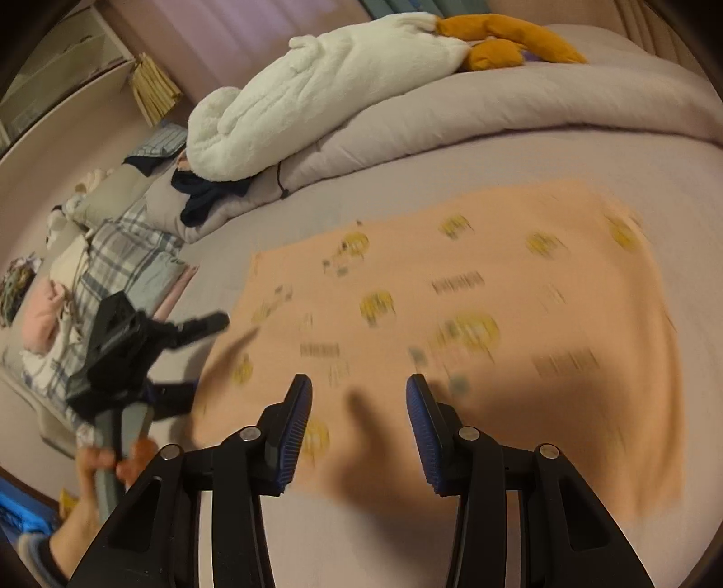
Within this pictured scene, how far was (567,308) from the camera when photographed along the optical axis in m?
0.122

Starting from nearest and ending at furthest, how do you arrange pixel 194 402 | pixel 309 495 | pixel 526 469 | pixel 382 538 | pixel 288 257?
pixel 526 469 < pixel 382 538 < pixel 309 495 < pixel 194 402 < pixel 288 257

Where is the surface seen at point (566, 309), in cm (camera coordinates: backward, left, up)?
(-12.2, -11.0, 0.0)

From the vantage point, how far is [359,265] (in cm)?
22.9

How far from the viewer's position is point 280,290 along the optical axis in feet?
0.870

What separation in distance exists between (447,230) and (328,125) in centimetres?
23.5

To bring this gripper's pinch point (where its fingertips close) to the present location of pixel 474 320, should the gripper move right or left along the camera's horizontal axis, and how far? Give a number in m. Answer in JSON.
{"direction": "right", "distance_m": 0.062}

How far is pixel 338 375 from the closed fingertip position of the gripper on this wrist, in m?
0.047

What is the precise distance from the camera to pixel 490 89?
0.220 m

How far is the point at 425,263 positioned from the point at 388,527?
0.166m

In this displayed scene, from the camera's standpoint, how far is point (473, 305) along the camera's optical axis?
15.5 cm

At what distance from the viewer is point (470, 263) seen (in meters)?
0.174

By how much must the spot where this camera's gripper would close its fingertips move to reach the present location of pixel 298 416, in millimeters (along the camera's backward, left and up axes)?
(37, 24, -2)

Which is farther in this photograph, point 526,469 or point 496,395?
point 496,395

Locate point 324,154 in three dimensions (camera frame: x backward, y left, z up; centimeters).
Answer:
(-35.0, 5.3, 21.6)

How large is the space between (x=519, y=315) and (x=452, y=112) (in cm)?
25.7

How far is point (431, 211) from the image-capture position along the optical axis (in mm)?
228

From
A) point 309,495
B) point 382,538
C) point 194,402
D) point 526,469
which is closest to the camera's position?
point 526,469

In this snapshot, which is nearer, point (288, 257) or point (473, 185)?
point (473, 185)

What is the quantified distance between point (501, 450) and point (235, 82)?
131.4 centimetres

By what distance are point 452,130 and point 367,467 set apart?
337 millimetres

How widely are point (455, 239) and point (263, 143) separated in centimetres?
29.6

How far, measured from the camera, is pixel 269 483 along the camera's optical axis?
0.063 metres

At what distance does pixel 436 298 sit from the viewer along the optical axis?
0.564 feet

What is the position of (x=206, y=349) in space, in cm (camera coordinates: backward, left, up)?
(-27.8, 17.4, -4.6)

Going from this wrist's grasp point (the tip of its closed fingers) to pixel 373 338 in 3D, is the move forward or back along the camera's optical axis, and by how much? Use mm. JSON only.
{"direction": "forward", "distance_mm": 48}

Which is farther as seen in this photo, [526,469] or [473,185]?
[473,185]
